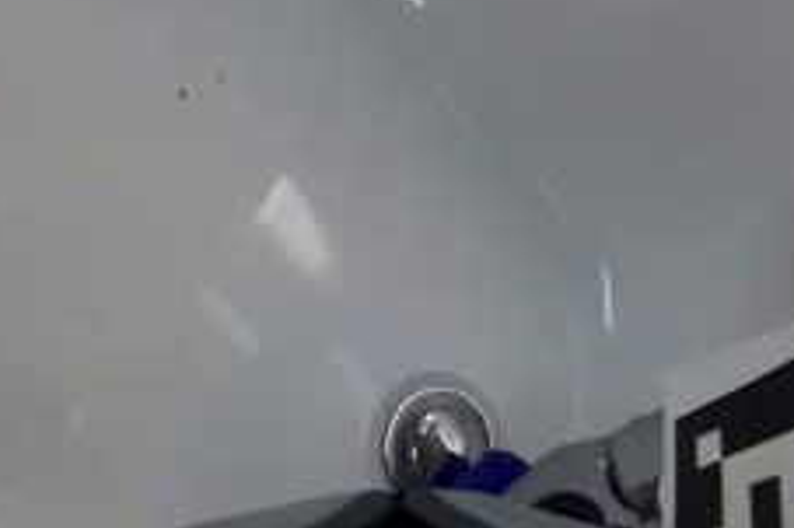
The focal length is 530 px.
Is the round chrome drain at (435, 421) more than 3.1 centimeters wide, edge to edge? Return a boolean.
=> True
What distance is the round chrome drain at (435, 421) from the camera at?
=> 29.4 centimeters.
